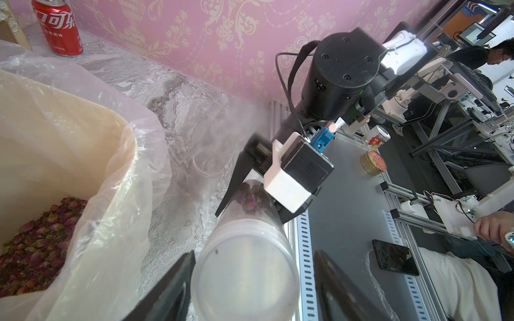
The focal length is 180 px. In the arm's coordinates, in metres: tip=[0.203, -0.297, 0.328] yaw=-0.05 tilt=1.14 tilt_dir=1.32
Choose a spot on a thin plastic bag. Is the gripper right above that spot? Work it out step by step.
Thin plastic bag: at (133, 180)
Where the gripper would land: (189, 288)
Gap right in the picture: about -0.082 m
Gap up in the picture: about 0.057 m
Picture right, in the arm's axes = (cos(yaw), sin(yaw)) = (cos(-0.05), sin(-0.05)) = (0.999, -0.050)
Picture up, in the arm's axes = (-sin(yaw), cos(yaw)) = (0.050, 0.999)
Move = gap right * picture right + gap up * picture up = -0.082 * (0.999, -0.050) + 0.057 * (0.050, 0.999) = (-0.079, 0.061) m
Goal = tip + move = (0.203, -0.297) + (-0.079, 0.061) = (0.124, -0.236) m
Length of the move = sqrt((-0.079)^2 + 0.061^2) = 0.100 m
Lined up (within 0.02 m)? 0.100 >= 0.02, so no
